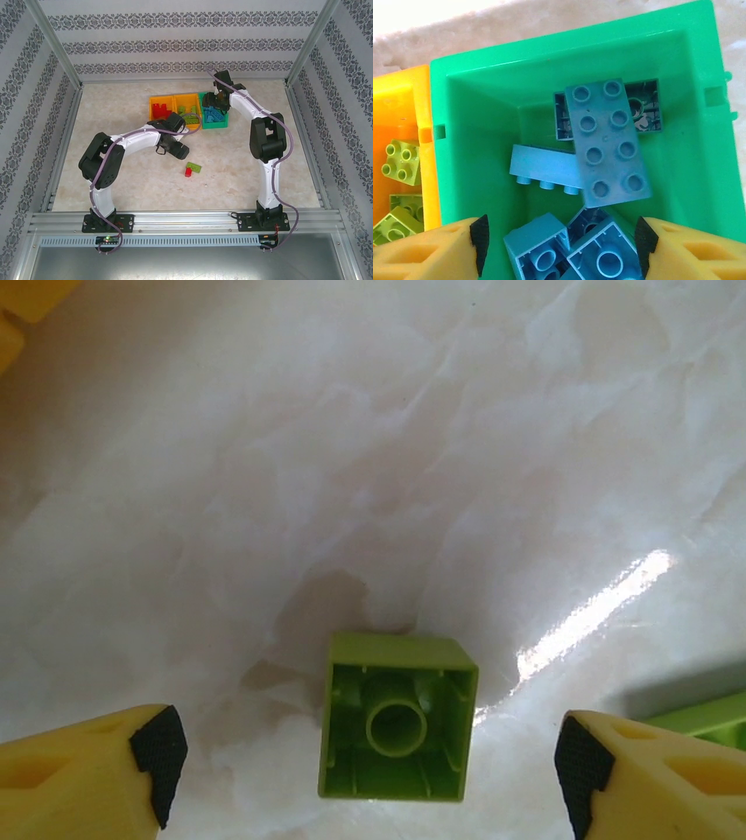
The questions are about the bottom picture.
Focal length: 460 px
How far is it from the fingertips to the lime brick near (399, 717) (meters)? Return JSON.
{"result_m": 0.012}
